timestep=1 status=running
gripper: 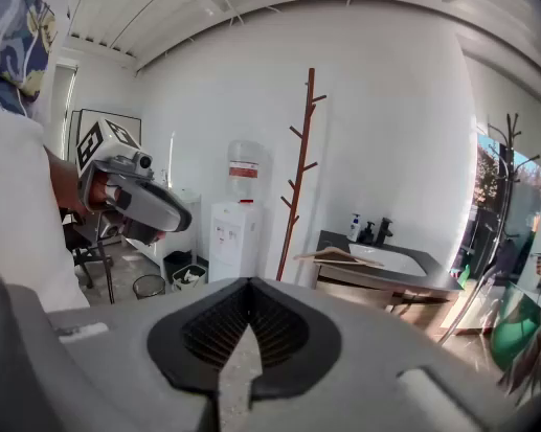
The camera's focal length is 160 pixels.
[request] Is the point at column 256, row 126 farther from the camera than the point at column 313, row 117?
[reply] Yes.
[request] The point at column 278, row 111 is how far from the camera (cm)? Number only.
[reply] 104.6
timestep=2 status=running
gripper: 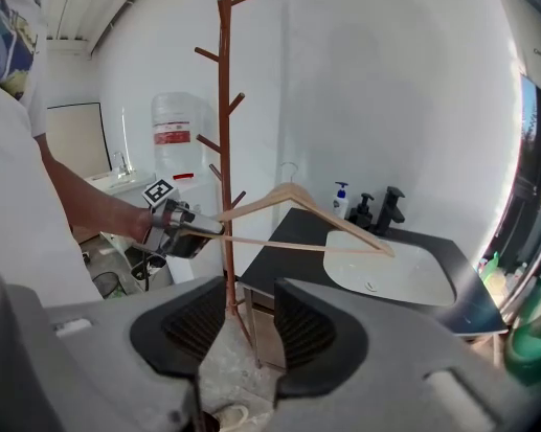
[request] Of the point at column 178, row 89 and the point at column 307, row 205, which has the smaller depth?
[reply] point at column 307, row 205
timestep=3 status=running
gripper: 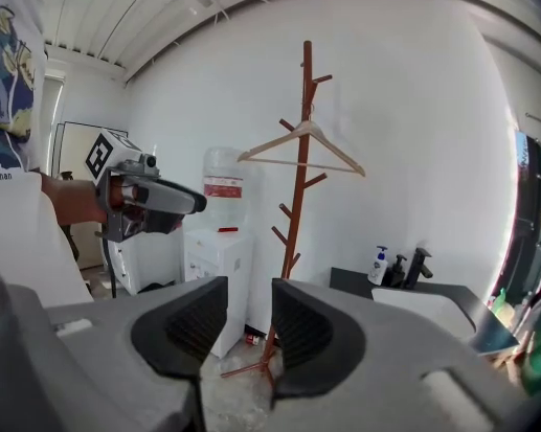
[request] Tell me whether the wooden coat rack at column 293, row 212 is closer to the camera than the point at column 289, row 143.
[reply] Yes.
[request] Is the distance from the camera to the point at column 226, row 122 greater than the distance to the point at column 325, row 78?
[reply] Yes.
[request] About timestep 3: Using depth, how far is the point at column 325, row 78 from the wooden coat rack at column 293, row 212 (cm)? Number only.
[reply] 51.8
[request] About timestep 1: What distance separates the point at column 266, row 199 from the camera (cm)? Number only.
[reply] 124.8
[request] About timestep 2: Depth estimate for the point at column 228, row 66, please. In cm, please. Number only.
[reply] 33.2
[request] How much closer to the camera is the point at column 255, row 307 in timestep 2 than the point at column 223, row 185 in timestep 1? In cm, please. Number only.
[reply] 97.8
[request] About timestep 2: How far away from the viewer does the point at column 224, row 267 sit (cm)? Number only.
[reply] 118.4
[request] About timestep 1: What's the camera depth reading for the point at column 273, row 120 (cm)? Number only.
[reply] 107.8
